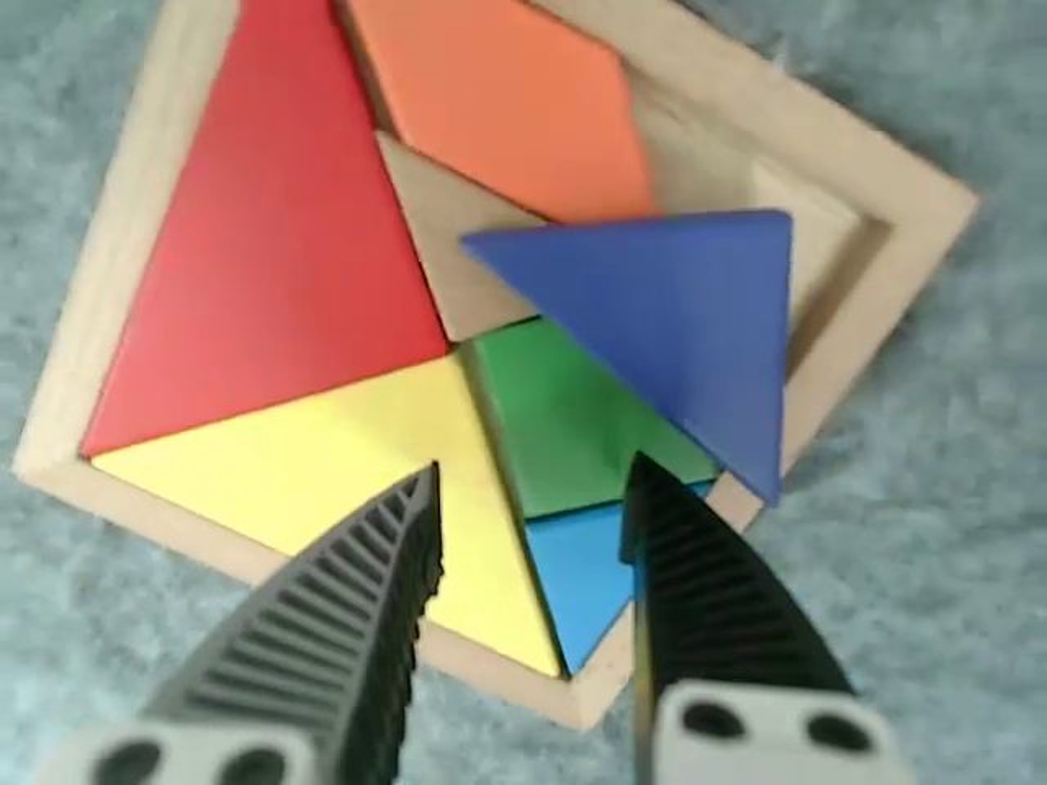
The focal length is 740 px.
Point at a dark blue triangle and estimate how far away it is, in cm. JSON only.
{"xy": [674, 301], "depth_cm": 10.7}
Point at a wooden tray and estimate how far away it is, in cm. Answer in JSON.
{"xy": [740, 134], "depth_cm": 10.1}
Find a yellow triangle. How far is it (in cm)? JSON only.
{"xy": [278, 473], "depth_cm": 12.2}
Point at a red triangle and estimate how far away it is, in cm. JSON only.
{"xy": [285, 293], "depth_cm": 11.0}
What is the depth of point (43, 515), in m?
0.135
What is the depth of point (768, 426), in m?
0.114
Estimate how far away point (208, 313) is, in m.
0.112
